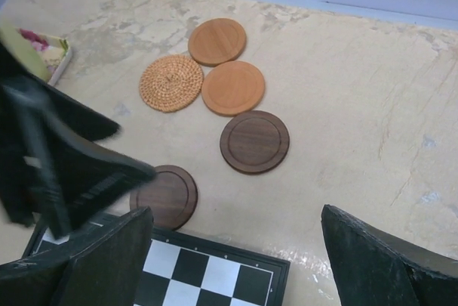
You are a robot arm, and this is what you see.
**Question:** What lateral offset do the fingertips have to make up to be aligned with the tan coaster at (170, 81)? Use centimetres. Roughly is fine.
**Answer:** Left by 10 centimeters

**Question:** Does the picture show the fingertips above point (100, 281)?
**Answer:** Yes

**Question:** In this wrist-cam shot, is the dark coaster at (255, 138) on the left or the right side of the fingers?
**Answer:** Right

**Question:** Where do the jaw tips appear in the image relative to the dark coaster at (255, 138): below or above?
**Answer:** Below

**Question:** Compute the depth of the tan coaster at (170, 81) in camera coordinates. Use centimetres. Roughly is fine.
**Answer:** Around 44 centimeters

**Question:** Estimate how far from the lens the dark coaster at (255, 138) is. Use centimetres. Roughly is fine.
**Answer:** Around 39 centimeters

